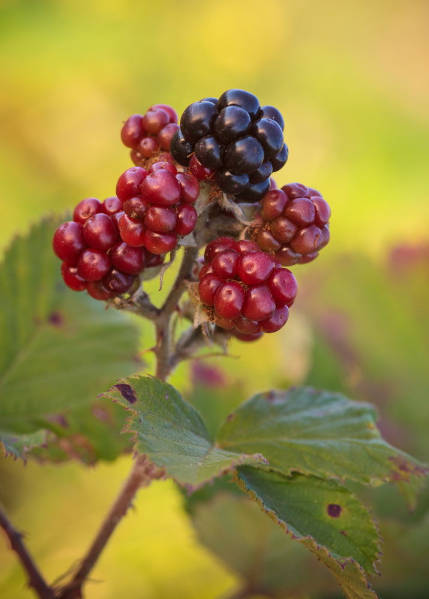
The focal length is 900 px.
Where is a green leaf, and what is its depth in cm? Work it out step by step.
Position in the image: (172, 432)
Edges: (117, 383), (220, 474)
Size in pixels = sqrt((220 - 117)^2 + (474 - 383)^2) = 137 px
Actual size: about 2.0 cm
Depth = focal length * actual size / size in pixels = 900 * 2.0 / 137 = 13.1 cm
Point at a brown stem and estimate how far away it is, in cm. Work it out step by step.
Position in the image: (167, 313)
Edges: (156, 377), (187, 247)
Size in pixels = sqrt((187 - 156)^2 + (377 - 247)^2) = 134 px
Actual size: about 2.2 cm
Depth = focal length * actual size / size in pixels = 900 * 2.2 / 134 = 14.8 cm
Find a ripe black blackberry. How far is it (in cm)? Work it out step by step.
Position in the image: (232, 143)
Edges: (181, 119), (281, 167)
Size in pixels = sqrt((281 - 181)^2 + (167 - 119)^2) = 111 px
Actual size: about 1.6 cm
Depth = focal length * actual size / size in pixels = 900 * 1.6 / 111 = 13.0 cm
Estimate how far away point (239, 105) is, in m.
0.13
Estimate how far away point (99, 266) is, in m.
0.14
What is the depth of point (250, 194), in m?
0.14
